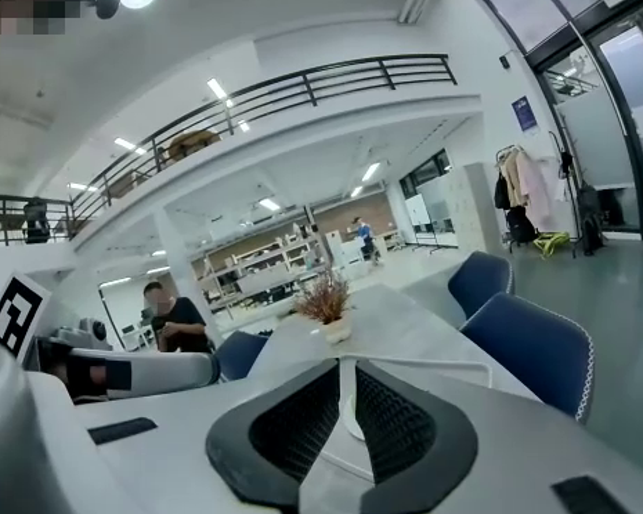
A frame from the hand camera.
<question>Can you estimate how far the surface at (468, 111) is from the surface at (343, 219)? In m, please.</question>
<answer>About 3.922 meters, straight-line.</answer>
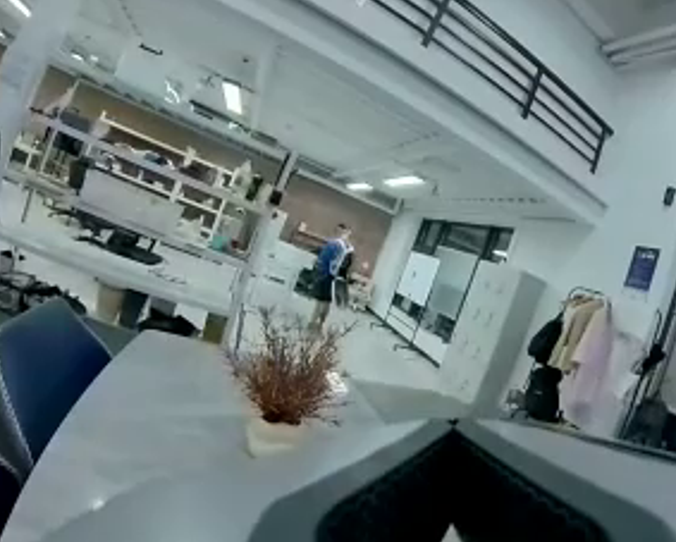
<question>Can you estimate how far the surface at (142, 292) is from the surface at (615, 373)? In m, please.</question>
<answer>About 4.061 meters, straight-line.</answer>
